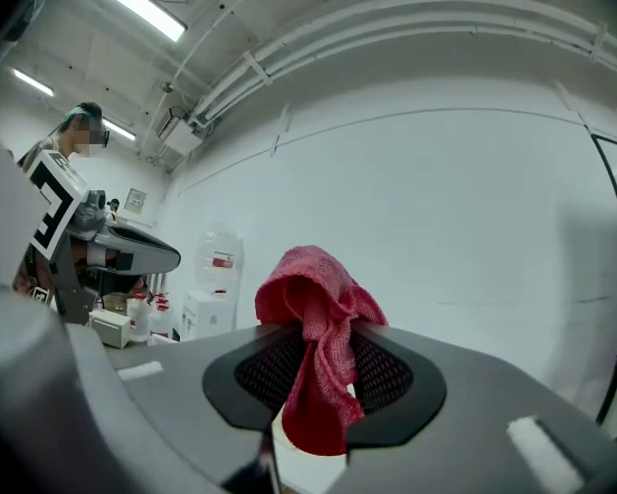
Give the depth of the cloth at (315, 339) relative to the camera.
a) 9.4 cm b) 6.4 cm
a
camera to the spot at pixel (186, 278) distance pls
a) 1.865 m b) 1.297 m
a
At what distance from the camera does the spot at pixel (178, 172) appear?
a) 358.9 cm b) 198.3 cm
a
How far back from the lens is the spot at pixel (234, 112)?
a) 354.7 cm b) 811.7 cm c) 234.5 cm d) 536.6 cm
c
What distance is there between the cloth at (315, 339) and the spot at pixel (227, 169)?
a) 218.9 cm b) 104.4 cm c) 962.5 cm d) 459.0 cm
a
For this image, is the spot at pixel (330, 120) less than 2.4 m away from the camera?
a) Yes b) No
a
